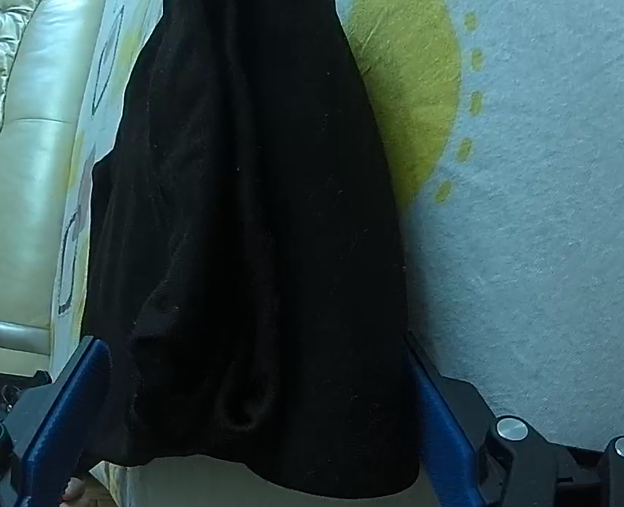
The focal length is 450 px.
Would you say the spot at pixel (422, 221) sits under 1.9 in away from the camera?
no
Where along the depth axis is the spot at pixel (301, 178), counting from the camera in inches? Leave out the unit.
4.6
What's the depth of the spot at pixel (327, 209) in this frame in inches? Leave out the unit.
4.4
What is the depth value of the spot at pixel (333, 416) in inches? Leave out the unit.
4.1
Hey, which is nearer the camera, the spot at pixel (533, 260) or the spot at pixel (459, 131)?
spot at pixel (533, 260)
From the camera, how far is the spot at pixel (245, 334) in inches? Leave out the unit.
4.9
